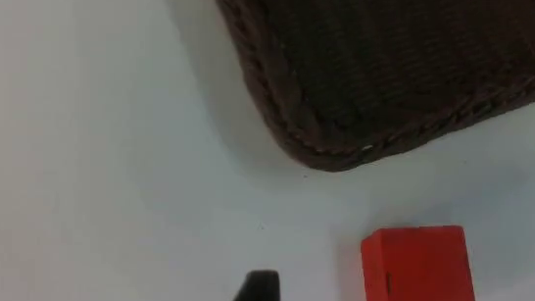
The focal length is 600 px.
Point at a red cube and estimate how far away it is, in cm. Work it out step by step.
Position in the image: (418, 273)
Edges: (364, 279), (470, 266)
Size in pixels = sqrt((470 - 364)^2 + (279 - 266)^2) = 107 px
Real size: about 6.4 cm
Depth = focal length * real size / size in pixels = 600 * 6.4 / 107 = 35.9 cm
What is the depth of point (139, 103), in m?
0.390
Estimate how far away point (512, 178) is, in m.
0.408
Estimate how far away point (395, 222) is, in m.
0.388
